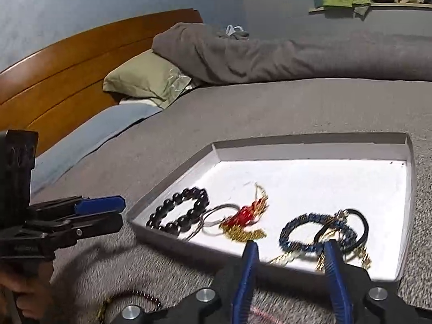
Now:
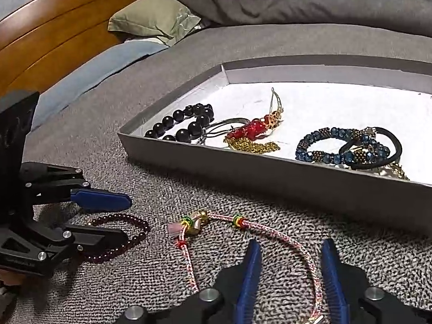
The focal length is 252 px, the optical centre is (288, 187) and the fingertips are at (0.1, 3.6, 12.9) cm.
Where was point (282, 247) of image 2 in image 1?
[267, 322]
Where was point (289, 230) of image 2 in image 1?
[274, 308]
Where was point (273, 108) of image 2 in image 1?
[258, 198]
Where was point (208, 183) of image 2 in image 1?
[207, 268]
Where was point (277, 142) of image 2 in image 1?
[264, 228]
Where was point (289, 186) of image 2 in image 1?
[271, 276]
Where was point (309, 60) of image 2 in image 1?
[289, 139]
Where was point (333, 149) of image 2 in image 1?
[310, 235]
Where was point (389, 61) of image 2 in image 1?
[362, 135]
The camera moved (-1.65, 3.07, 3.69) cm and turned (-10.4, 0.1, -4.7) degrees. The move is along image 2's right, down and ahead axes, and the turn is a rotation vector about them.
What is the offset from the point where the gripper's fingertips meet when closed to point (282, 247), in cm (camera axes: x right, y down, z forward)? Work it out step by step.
In image 1: (267, 322)
Lens distortion: too large to triangulate
Depth by eye: about 12.3 cm
Right of the camera = (x - centre x) * depth / focal length = (282 - 288) * 12.3 / 252 = -0.3 cm
Down from the camera = (y - centre y) * depth / focal length = (247 - 187) * 12.3 / 252 = 2.9 cm
Offset = (right, down, depth) - fingertips = (-0.3, 2.9, 12.3) - (0.1, 3.6, 12.9) = (-0.4, -0.7, -0.6) cm
Would the fingertips close on that exact spot? yes
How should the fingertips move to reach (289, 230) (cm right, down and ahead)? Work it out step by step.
In image 1: (274, 308)
Lens distortion: too large to triangulate
Depth by eye: about 13.1 cm
Right of the camera = (x - centre x) * depth / focal length = (289 - 288) * 13.1 / 252 = 0.1 cm
Down from the camera = (y - centre y) * depth / focal length = (230 - 187) * 13.1 / 252 = 2.2 cm
Offset = (right, down, depth) - fingertips = (0.1, 2.2, 13.1) - (0.1, 3.6, 12.9) = (0.0, -1.4, 0.2) cm
Would the fingertips close on that exact spot? maybe
